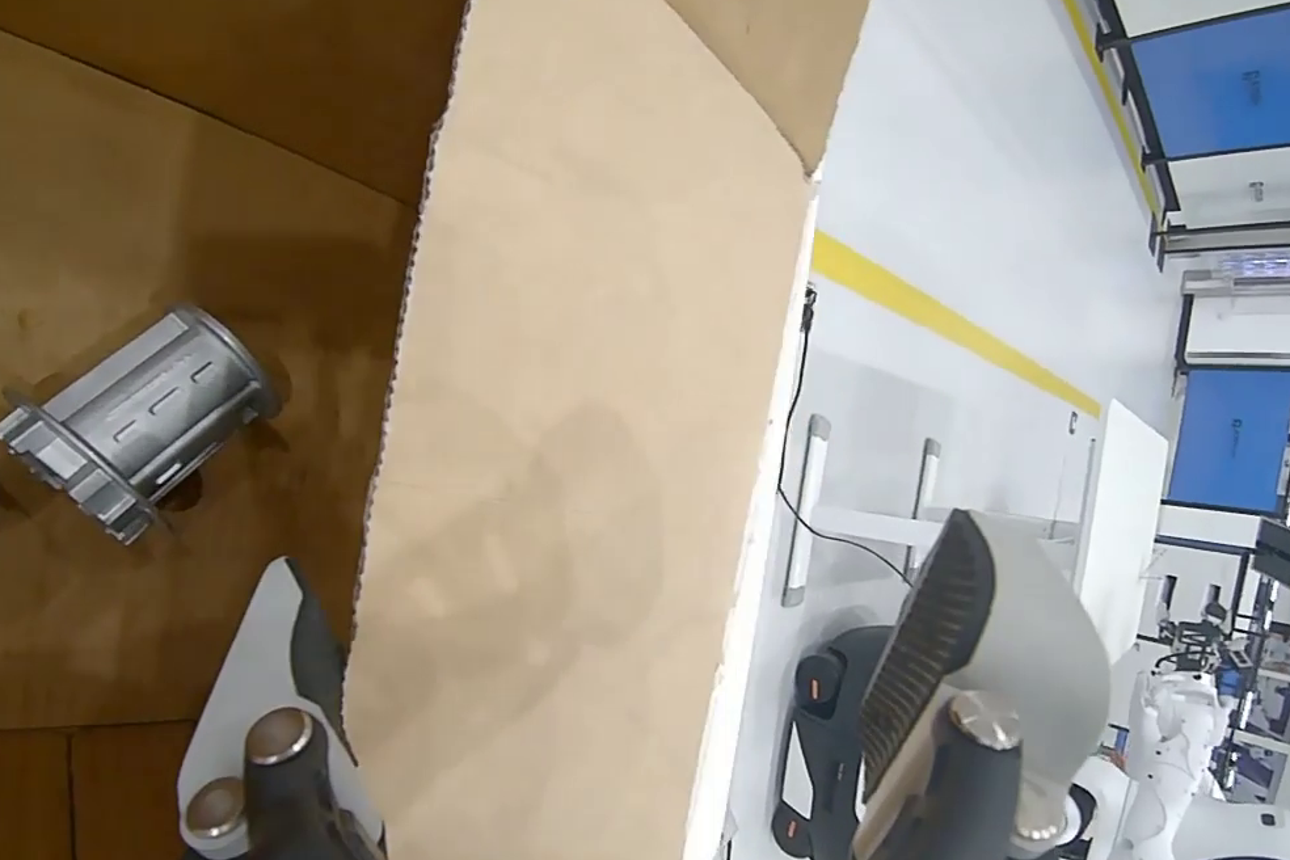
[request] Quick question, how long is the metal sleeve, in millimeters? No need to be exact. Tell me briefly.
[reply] I'd say 65 mm.
